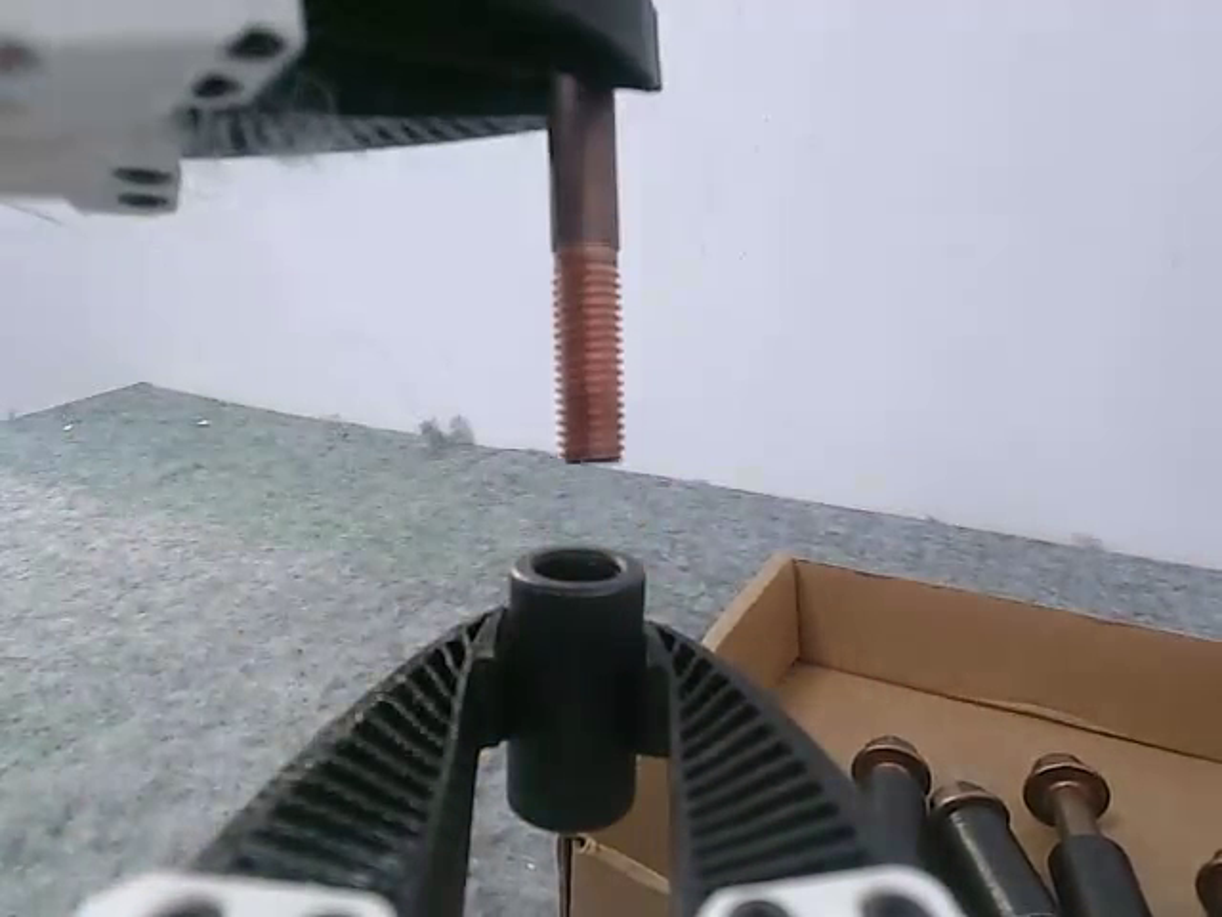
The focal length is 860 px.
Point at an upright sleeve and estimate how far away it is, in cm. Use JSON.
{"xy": [575, 717], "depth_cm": 11.2}
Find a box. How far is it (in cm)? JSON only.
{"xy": [915, 621], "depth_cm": 27.2}
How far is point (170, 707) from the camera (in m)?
0.289
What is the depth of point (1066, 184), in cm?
35.8
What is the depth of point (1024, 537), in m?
0.395
